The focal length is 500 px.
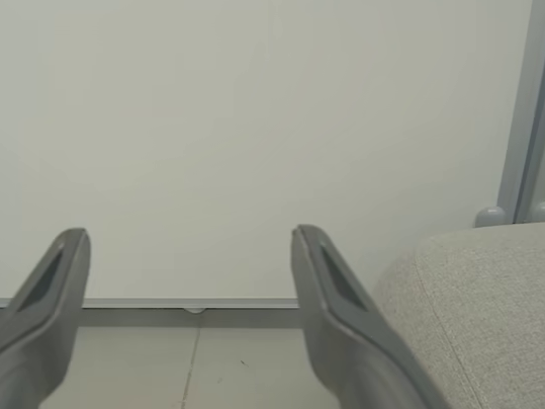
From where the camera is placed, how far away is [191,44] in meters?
0.670

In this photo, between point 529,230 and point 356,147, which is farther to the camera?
point 356,147

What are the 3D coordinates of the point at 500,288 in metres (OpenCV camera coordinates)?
(0.173, 0.064, 0.420)

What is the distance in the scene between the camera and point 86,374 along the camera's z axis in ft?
2.583

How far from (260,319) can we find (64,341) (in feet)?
2.852

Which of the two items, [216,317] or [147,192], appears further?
[216,317]

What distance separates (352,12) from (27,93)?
0.469 m

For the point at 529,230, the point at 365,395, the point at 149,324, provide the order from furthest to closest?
the point at 149,324 → the point at 529,230 → the point at 365,395

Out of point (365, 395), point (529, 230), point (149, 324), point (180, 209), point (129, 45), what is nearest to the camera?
point (365, 395)

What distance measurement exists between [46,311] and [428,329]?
0.379 m

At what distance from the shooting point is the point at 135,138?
0.725 m

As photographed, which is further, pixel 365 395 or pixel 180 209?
pixel 180 209

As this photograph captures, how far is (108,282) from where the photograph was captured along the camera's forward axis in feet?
2.742

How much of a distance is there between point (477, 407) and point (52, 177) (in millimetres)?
649

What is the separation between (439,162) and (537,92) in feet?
0.499

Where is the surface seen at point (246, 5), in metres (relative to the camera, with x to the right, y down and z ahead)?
(-0.036, -0.262, 0.655)

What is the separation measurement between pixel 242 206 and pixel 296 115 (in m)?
0.164

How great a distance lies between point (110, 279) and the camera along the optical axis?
83.3 centimetres

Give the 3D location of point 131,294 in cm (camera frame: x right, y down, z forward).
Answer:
(-24.8, 15.8, 84.8)

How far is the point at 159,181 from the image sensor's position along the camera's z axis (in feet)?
2.487

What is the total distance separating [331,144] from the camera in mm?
748

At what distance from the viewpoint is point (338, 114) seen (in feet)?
2.392

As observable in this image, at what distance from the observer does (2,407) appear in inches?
2.49
